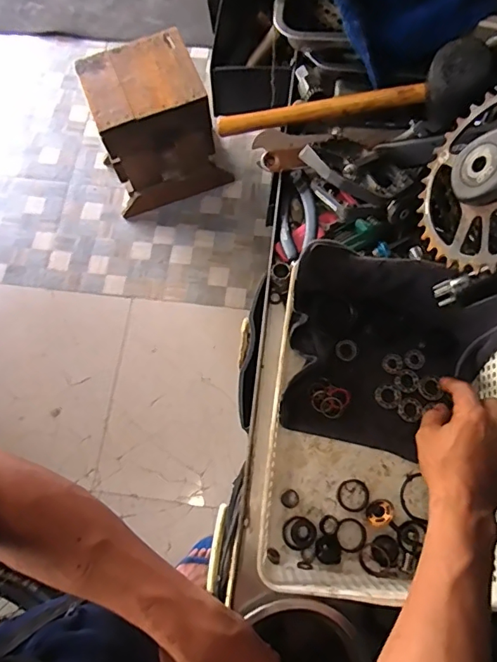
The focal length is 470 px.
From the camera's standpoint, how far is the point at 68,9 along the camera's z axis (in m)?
1.83

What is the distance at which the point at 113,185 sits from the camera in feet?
5.33

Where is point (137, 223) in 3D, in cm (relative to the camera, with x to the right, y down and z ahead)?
(-37.0, -36.0, 159.2)

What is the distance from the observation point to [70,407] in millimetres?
1414

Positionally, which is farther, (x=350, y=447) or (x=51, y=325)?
(x=51, y=325)

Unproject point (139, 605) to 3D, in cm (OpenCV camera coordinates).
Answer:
(-8.5, 21.4, 36.2)

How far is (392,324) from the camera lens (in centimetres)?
54.4

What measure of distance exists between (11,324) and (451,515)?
1.44 meters

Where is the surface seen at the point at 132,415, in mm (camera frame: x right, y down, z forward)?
(-347, 252, 1404)

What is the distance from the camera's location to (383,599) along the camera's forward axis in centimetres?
40.5

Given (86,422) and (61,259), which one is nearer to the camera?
(86,422)

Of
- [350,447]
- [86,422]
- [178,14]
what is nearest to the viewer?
[350,447]

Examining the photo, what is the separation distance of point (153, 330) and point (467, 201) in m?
1.24

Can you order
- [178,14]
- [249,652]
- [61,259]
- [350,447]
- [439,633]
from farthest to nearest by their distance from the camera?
1. [178,14]
2. [61,259]
3. [350,447]
4. [249,652]
5. [439,633]

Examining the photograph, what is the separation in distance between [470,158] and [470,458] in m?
0.26

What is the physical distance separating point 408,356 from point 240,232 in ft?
3.49

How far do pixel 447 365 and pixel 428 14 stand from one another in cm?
40.7

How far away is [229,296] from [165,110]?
1.809ft

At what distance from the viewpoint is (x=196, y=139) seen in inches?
58.33

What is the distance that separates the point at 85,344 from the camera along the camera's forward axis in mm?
1470

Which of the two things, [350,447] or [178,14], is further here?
[178,14]

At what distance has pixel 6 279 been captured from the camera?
60.46 inches

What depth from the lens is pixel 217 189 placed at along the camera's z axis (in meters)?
1.62
